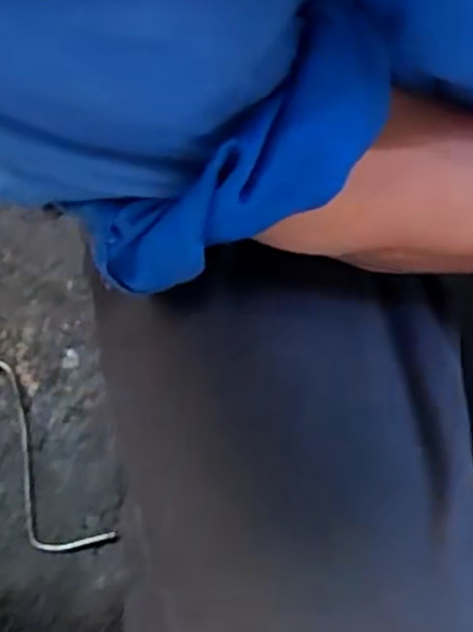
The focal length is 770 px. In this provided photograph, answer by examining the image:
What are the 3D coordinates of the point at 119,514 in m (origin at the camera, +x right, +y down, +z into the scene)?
(-0.109, 0.186, 0.724)

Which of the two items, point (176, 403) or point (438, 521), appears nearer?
point (438, 521)

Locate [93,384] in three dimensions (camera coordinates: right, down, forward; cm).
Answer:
(-14.2, 6.9, 77.3)

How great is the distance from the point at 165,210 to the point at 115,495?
0.517m

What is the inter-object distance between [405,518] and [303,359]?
0.072 metres

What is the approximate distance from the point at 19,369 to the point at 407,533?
60.3 cm

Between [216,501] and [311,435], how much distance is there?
40 mm

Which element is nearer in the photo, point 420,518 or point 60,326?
point 420,518

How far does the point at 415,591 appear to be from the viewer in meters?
0.237

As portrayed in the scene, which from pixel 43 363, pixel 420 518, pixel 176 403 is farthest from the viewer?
pixel 43 363

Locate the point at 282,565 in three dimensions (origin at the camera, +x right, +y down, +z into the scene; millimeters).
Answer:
(15, 78, 241)

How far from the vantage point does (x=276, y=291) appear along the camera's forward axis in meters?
0.318

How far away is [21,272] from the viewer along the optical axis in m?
0.828

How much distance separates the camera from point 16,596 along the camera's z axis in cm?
68.1

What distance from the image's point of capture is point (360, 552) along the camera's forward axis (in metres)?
0.241

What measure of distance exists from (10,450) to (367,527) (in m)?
0.583

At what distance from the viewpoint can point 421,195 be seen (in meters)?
0.312

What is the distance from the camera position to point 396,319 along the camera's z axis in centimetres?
34.2

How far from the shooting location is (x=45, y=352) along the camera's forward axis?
79.2 centimetres

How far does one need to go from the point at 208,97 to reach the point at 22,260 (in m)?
0.632

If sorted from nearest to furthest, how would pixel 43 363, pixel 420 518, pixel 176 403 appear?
pixel 420 518 → pixel 176 403 → pixel 43 363

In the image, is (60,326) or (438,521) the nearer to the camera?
(438,521)

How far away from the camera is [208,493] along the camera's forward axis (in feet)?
0.869
